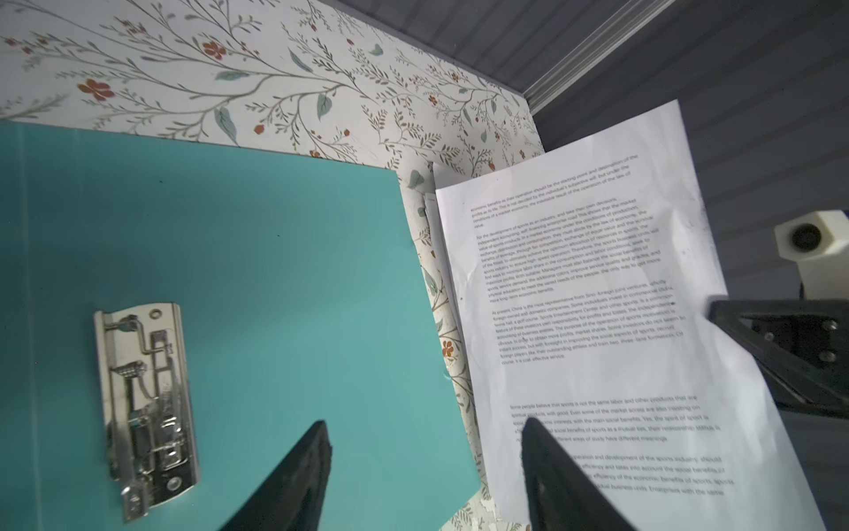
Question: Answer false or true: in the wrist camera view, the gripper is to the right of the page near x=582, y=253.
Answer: false

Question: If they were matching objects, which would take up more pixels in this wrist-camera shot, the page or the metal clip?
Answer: the metal clip

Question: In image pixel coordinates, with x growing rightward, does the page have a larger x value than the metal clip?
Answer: yes

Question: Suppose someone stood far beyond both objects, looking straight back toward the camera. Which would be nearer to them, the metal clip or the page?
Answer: the page

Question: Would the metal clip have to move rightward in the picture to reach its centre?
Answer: yes

